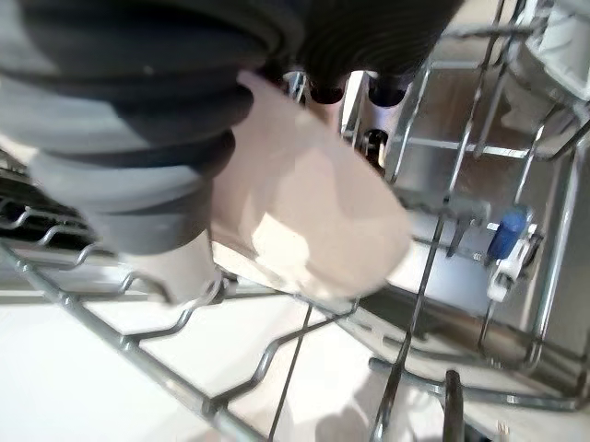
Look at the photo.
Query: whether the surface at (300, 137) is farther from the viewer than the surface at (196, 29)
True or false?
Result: true
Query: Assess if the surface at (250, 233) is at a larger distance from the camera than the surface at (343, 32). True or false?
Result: true
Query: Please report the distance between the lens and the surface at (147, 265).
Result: 7.4 centimetres
